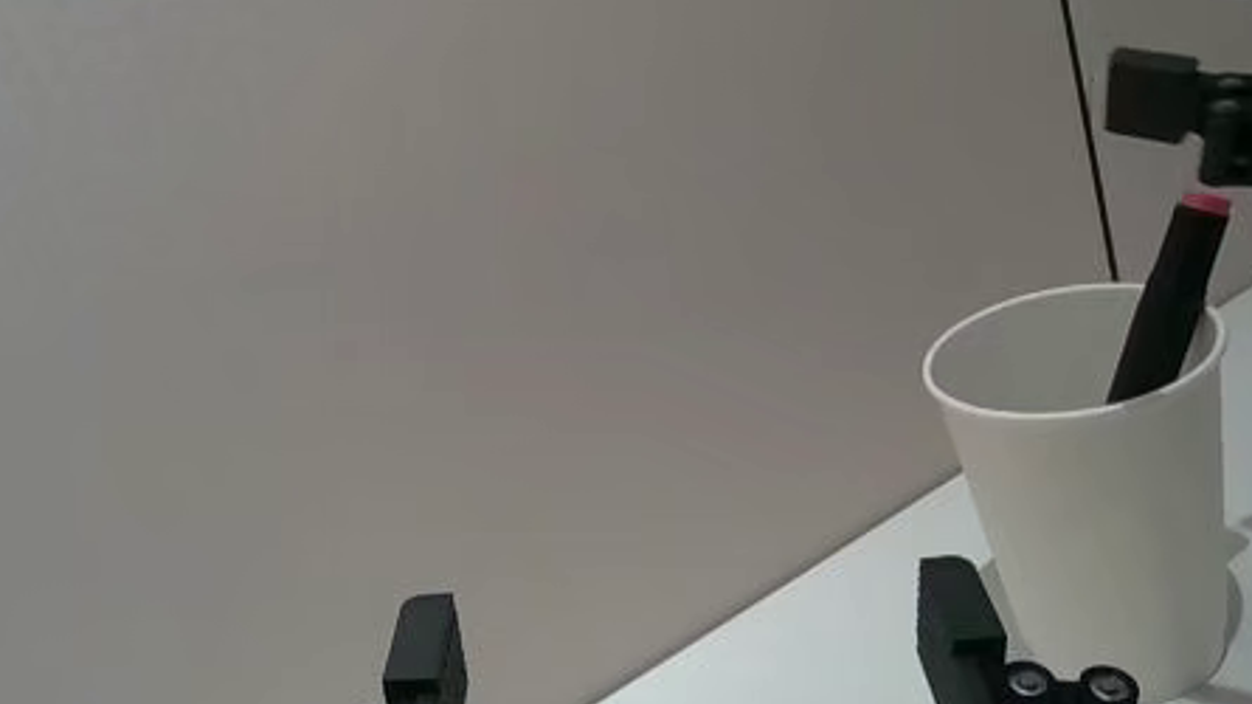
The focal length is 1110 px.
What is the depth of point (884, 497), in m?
0.460
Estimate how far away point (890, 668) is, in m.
0.377
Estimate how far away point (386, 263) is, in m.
0.357
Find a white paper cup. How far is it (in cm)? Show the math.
Pixel: (1101, 499)
Endpoints: (972, 492), (1222, 492)
Size in the image = 1222 - 972 = 250 px
Physical size ≈ 6.8 cm
Depth = focal length · physical size / size in the image = 1110 · 6.8 / 250 = 30.2 cm
